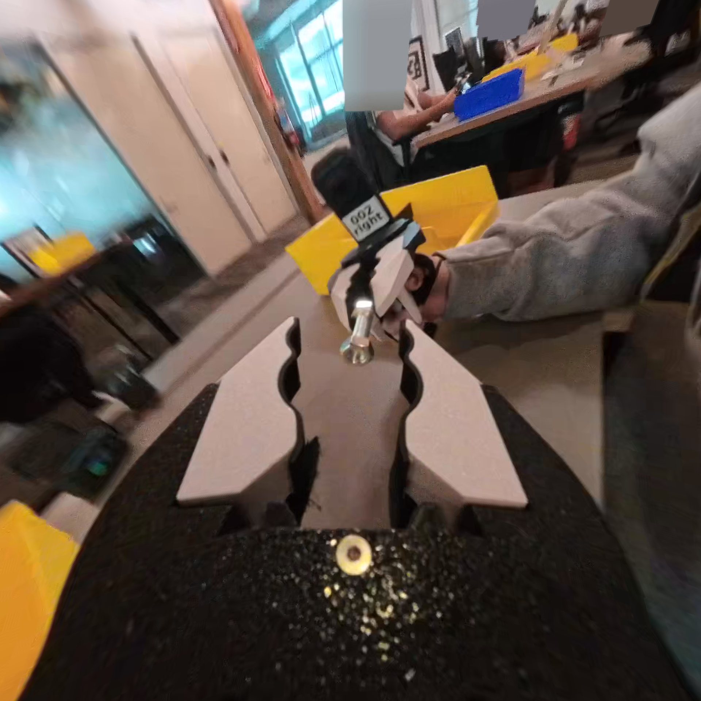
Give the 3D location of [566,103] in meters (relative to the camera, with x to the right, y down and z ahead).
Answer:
(0.970, -1.113, 1.323)

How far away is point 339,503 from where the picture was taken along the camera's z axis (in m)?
0.25

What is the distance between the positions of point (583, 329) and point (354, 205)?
25.1 cm

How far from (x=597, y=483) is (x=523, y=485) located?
18.2 cm

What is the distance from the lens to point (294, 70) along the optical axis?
4.58 metres

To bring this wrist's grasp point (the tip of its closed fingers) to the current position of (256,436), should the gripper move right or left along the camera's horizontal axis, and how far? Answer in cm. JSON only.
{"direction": "left", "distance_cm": 2.4}

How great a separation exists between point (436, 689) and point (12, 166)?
4.35 meters

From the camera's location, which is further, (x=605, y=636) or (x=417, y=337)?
(x=417, y=337)

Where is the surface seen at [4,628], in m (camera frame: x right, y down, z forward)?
(-0.276, 0.222, 0.235)

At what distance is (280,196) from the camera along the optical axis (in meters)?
4.93

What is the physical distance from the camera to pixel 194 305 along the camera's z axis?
11.084 feet

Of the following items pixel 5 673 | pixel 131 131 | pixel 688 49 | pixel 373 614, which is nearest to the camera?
pixel 373 614

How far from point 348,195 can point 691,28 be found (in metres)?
3.24

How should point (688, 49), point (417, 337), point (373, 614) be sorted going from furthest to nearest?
point (688, 49) → point (417, 337) → point (373, 614)

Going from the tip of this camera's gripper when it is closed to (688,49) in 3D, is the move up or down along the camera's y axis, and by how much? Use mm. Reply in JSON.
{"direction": "up", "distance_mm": 1904}

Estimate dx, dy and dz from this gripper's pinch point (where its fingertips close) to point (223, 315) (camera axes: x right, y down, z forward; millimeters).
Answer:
(-307, -69, 558)

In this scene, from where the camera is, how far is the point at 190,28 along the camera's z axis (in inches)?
142.27

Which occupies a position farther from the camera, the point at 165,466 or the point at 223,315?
the point at 223,315

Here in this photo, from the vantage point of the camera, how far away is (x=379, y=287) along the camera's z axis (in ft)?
0.62

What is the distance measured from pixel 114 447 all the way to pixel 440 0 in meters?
7.37

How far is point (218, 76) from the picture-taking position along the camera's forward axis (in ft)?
12.99

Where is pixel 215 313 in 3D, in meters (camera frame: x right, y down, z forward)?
(-0.340, -0.095, 0.744)

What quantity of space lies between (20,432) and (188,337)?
10.358 feet

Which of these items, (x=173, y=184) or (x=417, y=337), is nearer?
(x=417, y=337)

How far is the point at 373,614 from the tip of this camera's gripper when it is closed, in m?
0.12

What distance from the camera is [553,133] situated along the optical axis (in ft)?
5.01

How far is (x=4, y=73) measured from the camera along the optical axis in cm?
257.6
